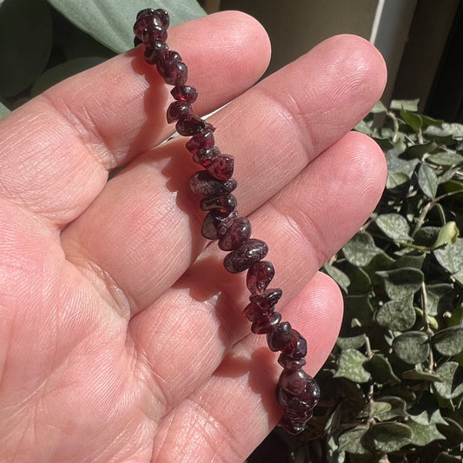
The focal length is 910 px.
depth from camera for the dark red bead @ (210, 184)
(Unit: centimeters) 17.3 centimeters.
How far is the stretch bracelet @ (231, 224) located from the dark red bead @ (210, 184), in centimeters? 0.9 centimeters.
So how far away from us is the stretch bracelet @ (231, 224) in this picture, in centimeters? 17.6 centimeters.
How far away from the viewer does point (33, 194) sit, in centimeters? 16.8 centimeters.
